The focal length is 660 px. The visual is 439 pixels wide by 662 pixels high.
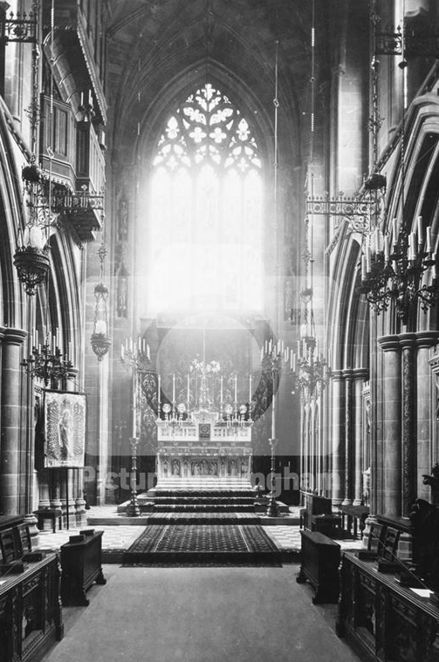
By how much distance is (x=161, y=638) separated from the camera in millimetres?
5145

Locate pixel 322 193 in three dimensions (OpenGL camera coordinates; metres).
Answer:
(2.49, 3.32, -16.19)

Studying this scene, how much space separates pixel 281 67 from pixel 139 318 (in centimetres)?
783

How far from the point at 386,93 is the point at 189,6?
8927 millimetres

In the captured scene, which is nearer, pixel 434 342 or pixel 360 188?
pixel 434 342

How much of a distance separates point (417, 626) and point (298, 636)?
199 centimetres

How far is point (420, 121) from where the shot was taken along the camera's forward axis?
8.26 m

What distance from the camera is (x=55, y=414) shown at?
37.8 ft

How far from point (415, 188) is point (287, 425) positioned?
382 inches

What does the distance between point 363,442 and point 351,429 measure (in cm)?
37

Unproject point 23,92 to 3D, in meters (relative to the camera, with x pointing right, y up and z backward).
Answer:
(-2.83, 3.42, -9.64)

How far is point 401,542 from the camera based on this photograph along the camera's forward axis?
796 cm

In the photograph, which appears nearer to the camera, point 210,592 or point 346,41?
point 210,592

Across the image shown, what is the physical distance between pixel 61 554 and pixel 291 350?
1148cm

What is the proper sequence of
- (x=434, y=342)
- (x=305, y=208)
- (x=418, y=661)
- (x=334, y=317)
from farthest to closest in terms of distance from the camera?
(x=305, y=208) → (x=334, y=317) → (x=434, y=342) → (x=418, y=661)

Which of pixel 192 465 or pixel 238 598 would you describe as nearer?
pixel 238 598

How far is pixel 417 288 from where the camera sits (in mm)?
6226

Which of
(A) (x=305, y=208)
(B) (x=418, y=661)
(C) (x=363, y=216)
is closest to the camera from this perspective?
(B) (x=418, y=661)

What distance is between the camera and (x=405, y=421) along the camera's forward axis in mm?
8920

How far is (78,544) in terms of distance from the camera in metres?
6.53

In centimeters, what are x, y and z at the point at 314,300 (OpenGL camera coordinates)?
(224, 71, -1559)

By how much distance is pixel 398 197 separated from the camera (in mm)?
9064

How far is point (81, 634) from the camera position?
5.36 metres
